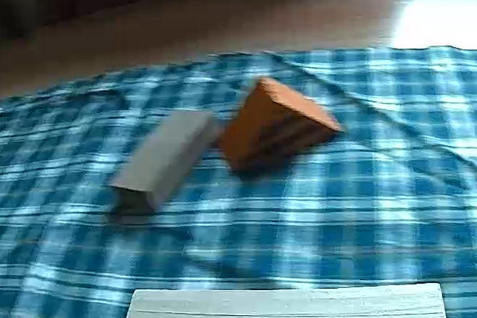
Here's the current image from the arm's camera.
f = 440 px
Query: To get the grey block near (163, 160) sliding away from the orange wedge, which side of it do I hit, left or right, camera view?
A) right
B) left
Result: A
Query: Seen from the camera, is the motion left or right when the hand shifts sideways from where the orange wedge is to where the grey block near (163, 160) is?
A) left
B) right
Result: A
